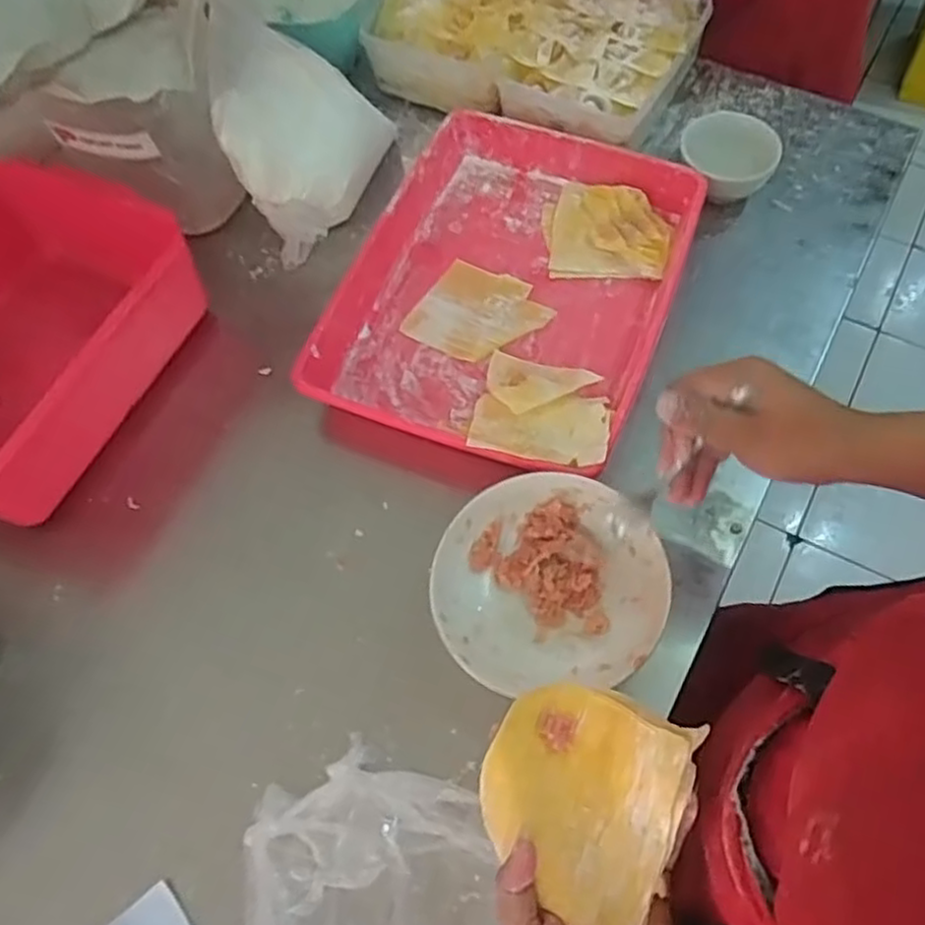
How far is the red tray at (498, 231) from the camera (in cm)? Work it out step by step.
Edges: (551, 130), (445, 448)
True size: about 31.1 cm
Size in pixels = sqrt((551 - 445)^2 + (448 - 130)^2) = 335 px
Focal length: about 710 px
Depth = focal length * true size / size in pixels = 710 * 31.1 / 335 = 65.9 cm
